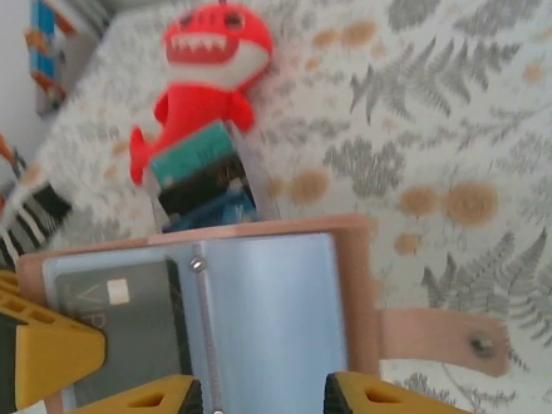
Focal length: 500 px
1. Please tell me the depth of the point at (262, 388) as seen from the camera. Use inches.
8.0 in
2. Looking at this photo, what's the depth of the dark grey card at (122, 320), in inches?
8.5 in
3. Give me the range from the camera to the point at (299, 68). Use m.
0.563 m
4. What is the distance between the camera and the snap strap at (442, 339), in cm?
19.1 cm
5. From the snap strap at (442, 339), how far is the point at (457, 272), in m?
0.189 m
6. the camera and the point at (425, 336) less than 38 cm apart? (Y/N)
Y
